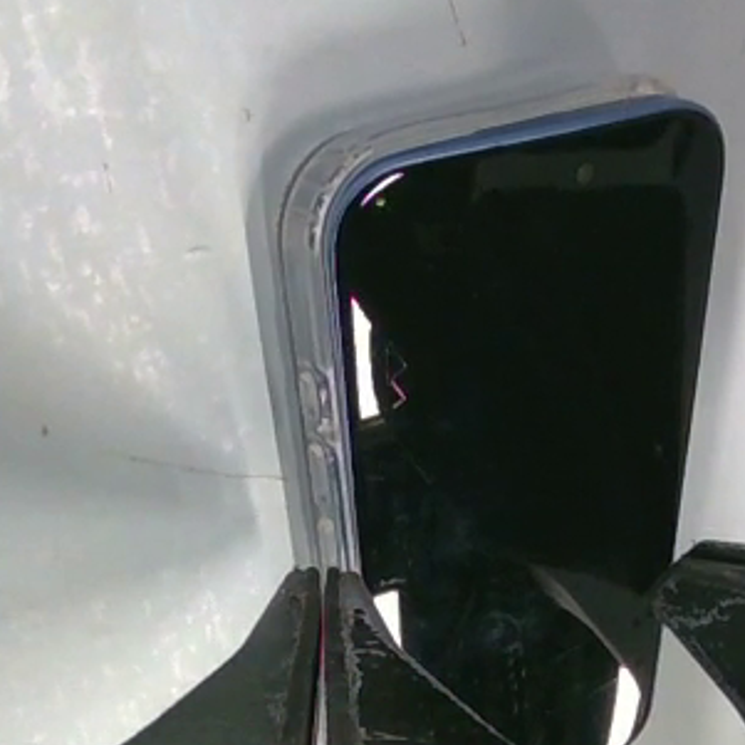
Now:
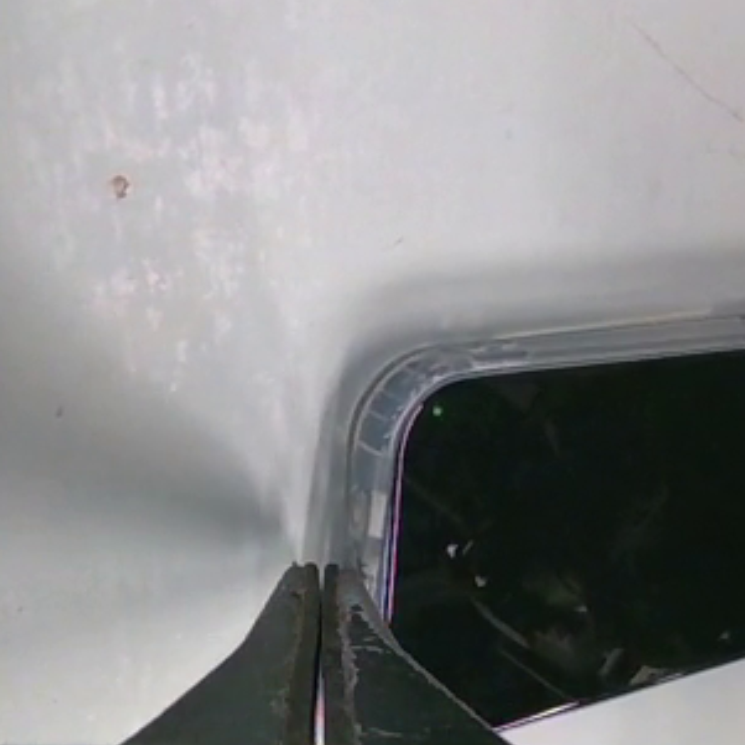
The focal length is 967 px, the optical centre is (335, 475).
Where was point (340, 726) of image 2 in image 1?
on the gripper
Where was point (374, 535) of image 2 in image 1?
moved
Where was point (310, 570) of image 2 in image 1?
on the gripper
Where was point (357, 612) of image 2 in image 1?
on the gripper
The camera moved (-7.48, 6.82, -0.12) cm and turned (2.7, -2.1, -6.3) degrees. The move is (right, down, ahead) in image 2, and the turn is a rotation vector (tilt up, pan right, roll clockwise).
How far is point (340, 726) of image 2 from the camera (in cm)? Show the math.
In image 1: it moves with the camera, so can't triangulate
Depth ≈ 8.6 cm
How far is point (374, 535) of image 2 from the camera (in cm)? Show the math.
In image 1: it moved, so can't triangulate
Depth ≈ 14.5 cm
